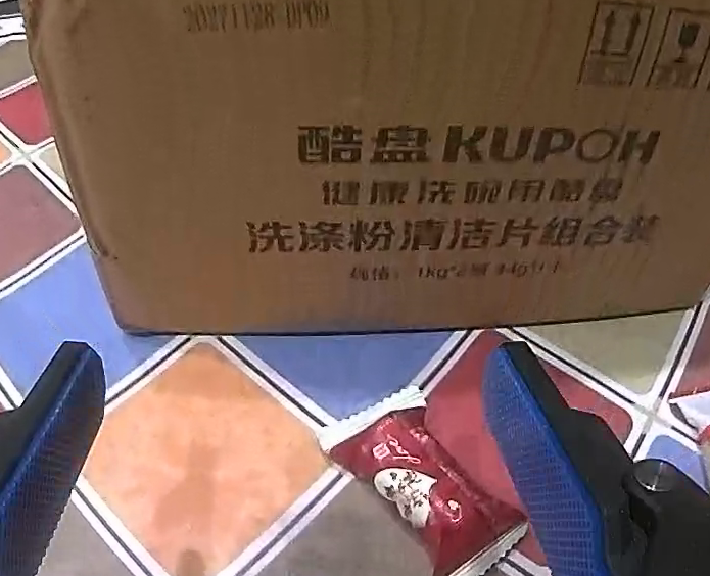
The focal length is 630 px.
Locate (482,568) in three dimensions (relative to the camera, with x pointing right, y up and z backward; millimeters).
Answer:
(38, -82, -168)

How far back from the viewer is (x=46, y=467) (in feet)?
0.278

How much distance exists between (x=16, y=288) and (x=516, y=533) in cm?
20.7

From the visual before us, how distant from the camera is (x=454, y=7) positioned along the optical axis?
0.420 ft

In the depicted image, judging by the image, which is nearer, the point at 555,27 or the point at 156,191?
the point at 555,27

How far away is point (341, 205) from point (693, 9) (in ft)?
0.358

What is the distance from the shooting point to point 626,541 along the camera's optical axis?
0.073 metres

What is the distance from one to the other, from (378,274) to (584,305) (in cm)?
8.3

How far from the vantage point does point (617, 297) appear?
222mm

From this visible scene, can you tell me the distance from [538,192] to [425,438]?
0.258ft

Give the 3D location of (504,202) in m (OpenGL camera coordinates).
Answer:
(0.043, 0.024, -0.177)

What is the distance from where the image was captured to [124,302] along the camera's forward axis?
0.670 feet

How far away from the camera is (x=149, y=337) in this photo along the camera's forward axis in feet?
0.729

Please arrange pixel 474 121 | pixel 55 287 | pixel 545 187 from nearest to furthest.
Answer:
pixel 474 121 → pixel 545 187 → pixel 55 287

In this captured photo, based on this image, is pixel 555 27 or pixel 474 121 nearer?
pixel 555 27

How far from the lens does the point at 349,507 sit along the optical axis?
18.5cm

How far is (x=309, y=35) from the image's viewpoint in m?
0.131
